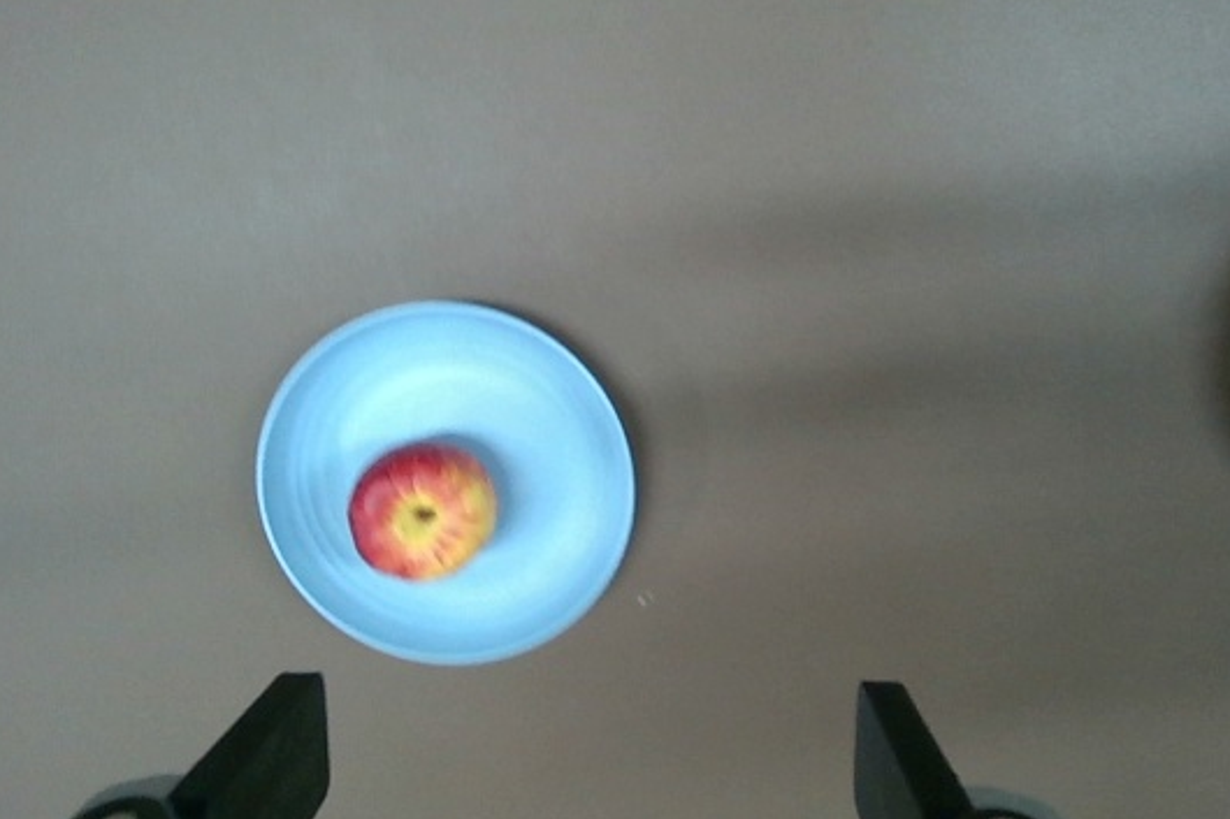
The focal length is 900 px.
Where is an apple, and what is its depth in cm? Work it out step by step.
Position in the image: (423, 509)
Endpoints: (349, 511), (495, 511)
Apparent size = 495 − 349 = 146 px
True size ≈ 7.1 cm
Depth = focal length × true size ÷ apparent size = 900 × 7.1 ÷ 146 = 43.8 cm
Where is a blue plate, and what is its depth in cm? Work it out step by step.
Position in the image: (460, 372)
Endpoints: (258, 482), (632, 482)
Apparent size = 632 − 258 = 374 px
True size ≈ 19.8 cm
Depth = focal length × true size ÷ apparent size = 900 × 19.8 ÷ 374 = 47.6 cm
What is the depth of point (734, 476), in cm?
50.6
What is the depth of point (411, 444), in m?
0.491
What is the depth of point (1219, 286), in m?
0.491
